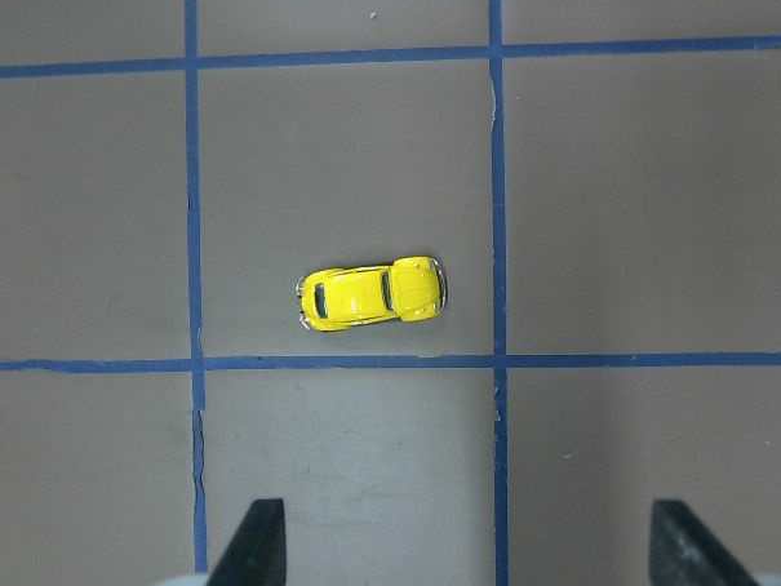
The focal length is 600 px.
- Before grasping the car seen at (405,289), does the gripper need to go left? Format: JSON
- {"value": true}
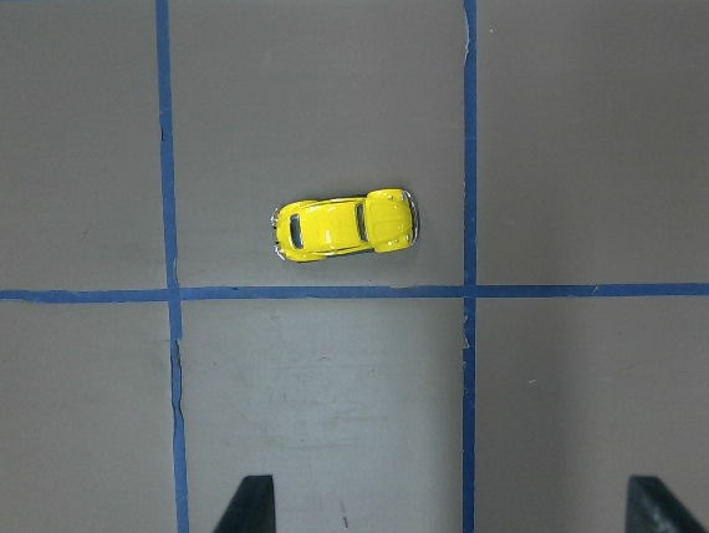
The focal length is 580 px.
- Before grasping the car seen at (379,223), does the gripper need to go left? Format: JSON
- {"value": true}
